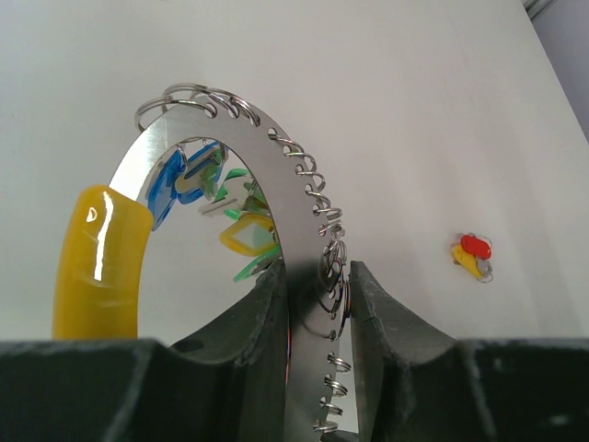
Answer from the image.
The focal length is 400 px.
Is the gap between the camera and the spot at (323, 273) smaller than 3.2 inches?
No

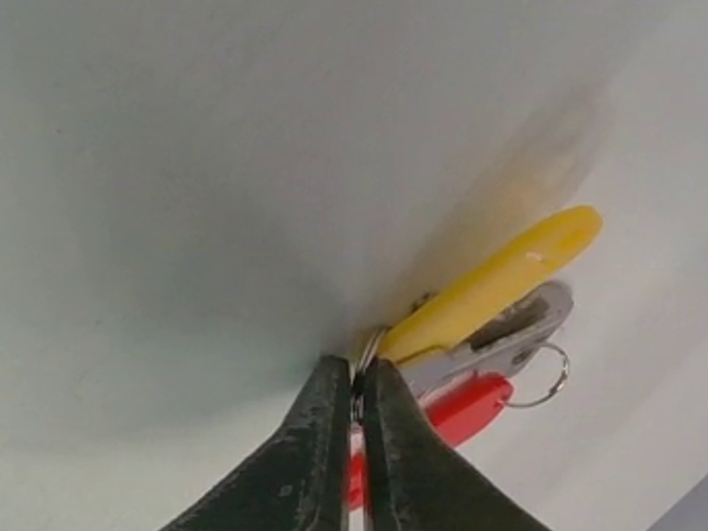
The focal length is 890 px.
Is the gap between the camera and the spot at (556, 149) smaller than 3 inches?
No

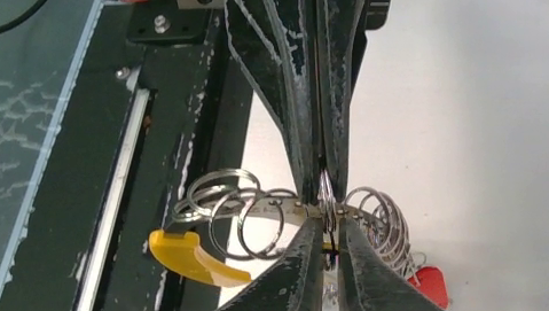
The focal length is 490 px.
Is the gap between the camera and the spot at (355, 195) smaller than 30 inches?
Yes

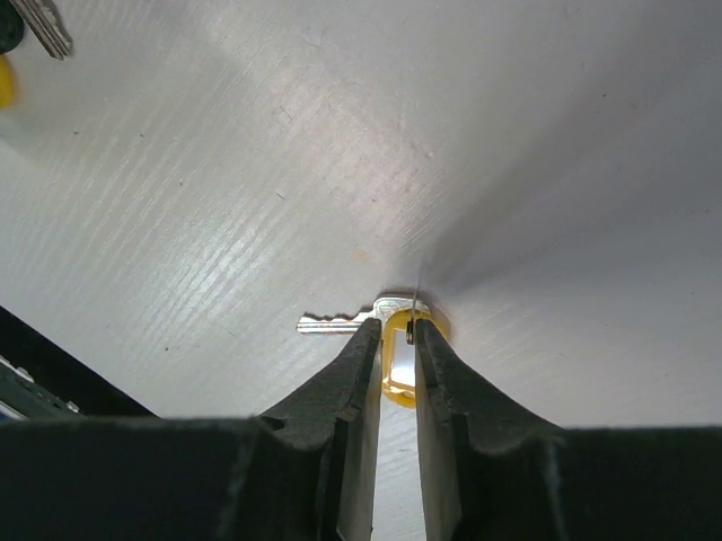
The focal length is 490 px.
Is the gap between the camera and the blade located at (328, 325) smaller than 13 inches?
Yes

